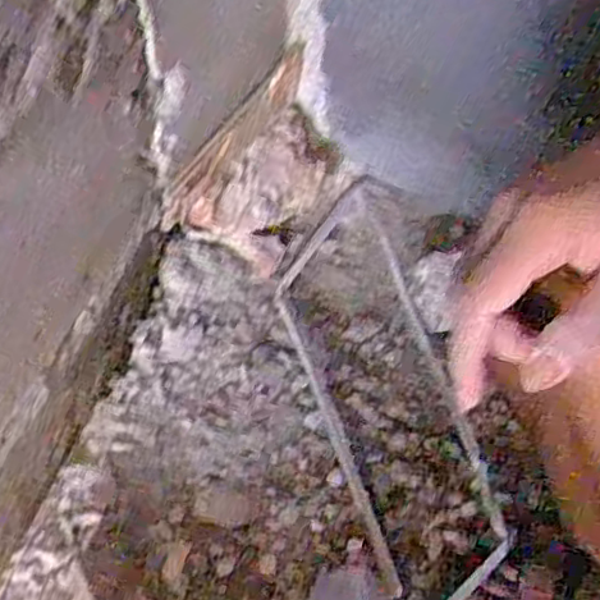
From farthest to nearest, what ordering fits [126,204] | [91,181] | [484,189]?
[484,189]
[126,204]
[91,181]

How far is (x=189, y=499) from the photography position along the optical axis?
2.240 feet

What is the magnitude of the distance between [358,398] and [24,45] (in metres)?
0.433

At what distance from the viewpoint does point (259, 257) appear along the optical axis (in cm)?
79.9

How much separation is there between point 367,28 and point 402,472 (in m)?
0.398

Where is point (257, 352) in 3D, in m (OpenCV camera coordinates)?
(-0.041, 0.051, 0.764)

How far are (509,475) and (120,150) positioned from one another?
0.422m

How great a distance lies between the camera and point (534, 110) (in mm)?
779

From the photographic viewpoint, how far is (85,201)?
0.549 metres

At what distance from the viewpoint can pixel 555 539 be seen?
0.651m

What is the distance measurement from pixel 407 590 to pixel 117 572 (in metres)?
0.241

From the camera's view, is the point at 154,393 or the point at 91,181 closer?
the point at 91,181

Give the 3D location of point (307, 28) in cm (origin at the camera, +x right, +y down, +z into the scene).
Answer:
(0.6, -24.4, 73.3)

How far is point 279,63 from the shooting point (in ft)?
2.490

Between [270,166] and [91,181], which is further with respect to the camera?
[270,166]

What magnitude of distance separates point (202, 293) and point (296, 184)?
0.468 feet

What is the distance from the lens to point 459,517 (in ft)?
2.226

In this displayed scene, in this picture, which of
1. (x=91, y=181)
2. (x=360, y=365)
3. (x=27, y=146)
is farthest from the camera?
(x=360, y=365)

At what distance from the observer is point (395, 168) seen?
2.735 feet

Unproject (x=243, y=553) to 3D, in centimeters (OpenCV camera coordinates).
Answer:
(-4.8, 21.6, 66.3)

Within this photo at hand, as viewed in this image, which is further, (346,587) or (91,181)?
(346,587)

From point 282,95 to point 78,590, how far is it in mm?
487

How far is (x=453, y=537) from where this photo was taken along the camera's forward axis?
0.671 metres
